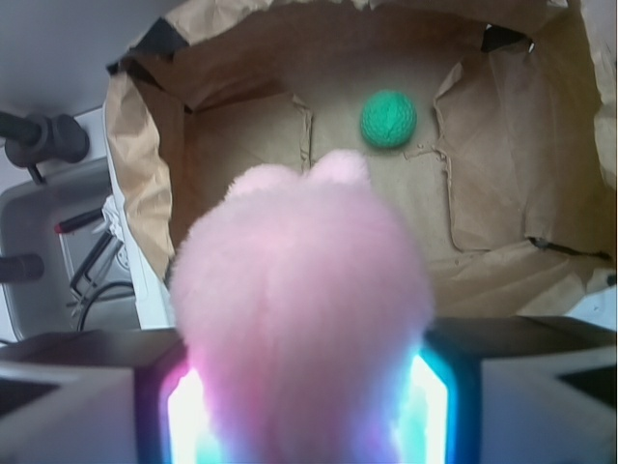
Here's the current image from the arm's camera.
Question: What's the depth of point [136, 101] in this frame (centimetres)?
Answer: Around 13.7 centimetres.

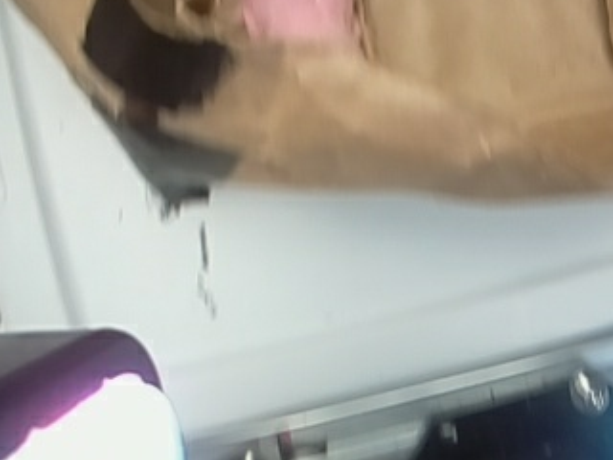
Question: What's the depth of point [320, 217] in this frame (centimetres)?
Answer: Around 26.6 centimetres.

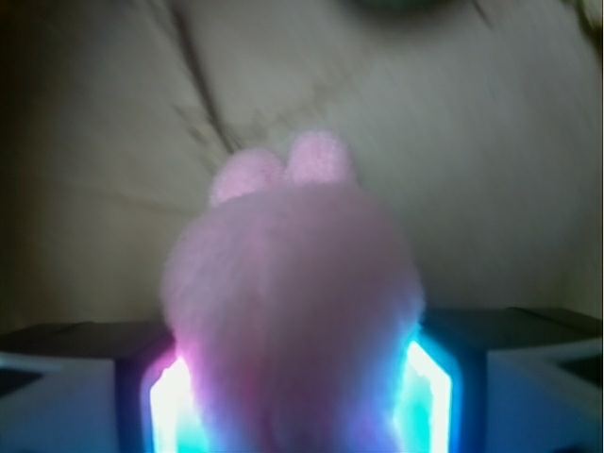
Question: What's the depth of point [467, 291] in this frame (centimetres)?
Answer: Around 9.2 centimetres.

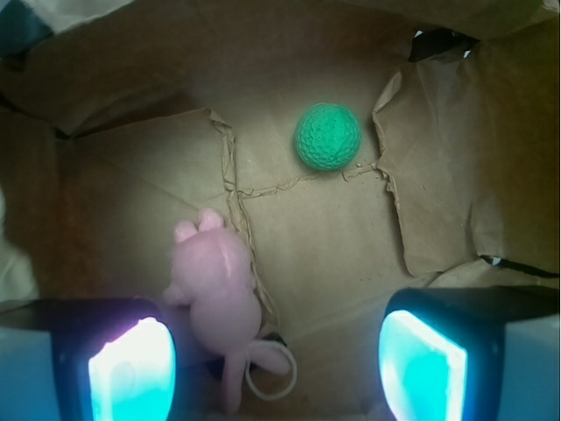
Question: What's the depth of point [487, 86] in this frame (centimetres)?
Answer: Around 16.5 centimetres.

